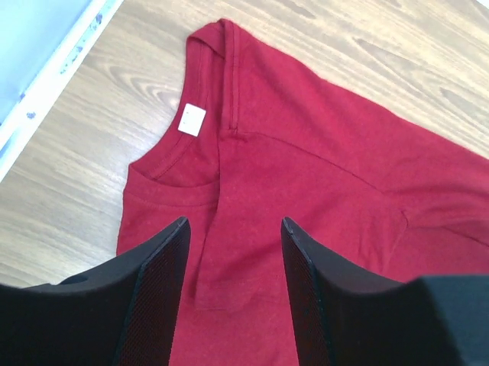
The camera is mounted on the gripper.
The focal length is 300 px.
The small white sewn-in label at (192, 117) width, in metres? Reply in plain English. In reality, the small white sewn-in label at (192, 117) is 0.020 metres wide.
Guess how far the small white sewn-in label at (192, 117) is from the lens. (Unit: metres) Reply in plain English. From the lens, the small white sewn-in label at (192, 117) is about 0.289 metres away.
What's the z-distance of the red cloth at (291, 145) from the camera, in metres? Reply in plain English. The distance from the camera to the red cloth at (291, 145) is 0.306 metres.
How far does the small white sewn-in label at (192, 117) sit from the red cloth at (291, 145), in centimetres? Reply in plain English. The distance separating the red cloth at (291, 145) and the small white sewn-in label at (192, 117) is roughly 10.2 centimetres.
